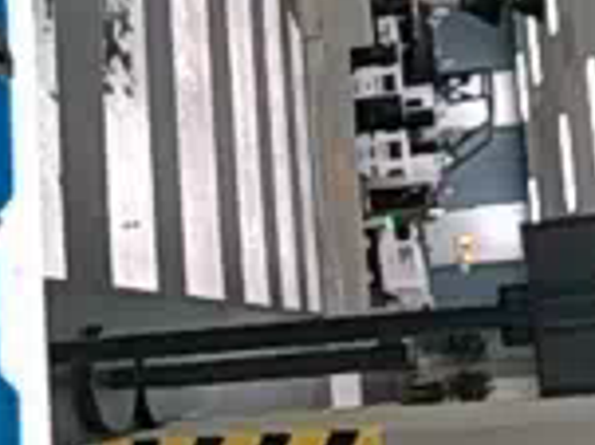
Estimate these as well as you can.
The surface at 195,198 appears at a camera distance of 3443 mm.
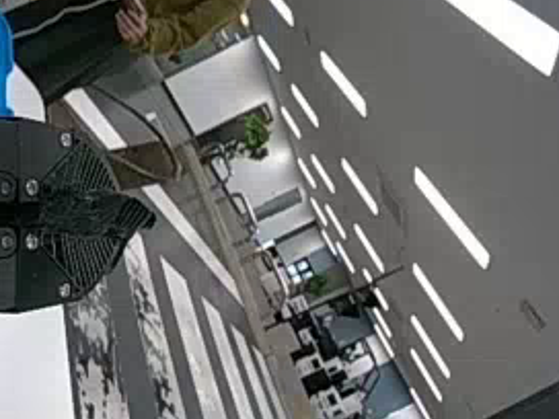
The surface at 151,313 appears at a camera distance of 3013 mm.
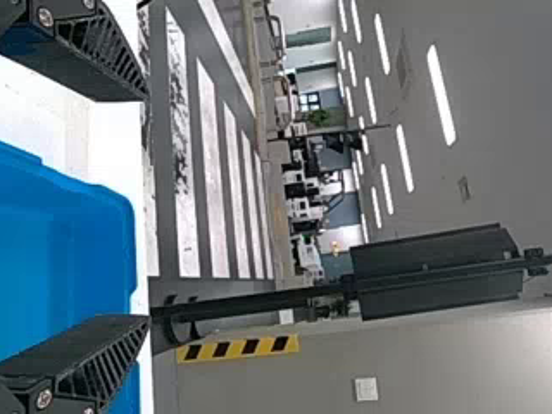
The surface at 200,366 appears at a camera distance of 2389 mm.
